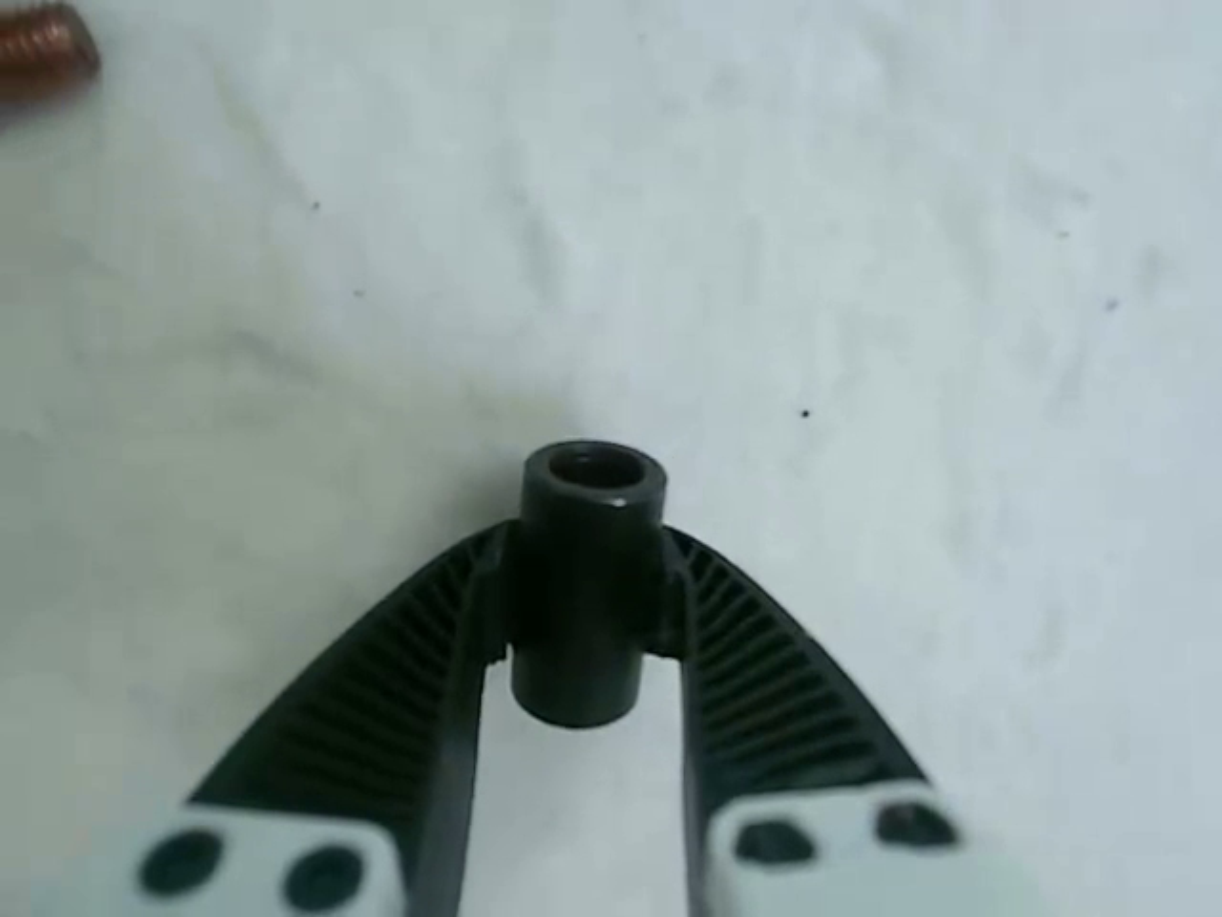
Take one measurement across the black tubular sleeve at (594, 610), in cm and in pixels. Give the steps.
Actual span ≈ 4.3 cm
Edges: (594, 442), (594, 726)
Apparent span = 726 - 442 = 284 px
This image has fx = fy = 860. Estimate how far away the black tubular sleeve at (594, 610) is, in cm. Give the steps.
Distance = focal length * actual span / apparent span = 860 * 4.3 / 284 = 13.0 cm
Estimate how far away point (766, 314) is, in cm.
14.7
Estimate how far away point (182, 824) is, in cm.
7.9
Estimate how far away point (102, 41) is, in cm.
12.2
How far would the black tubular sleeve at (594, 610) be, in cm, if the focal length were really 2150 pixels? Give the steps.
Distance = focal length * actual span / apparent span = 2150 * 4.3 / 284 = 32.6 cm
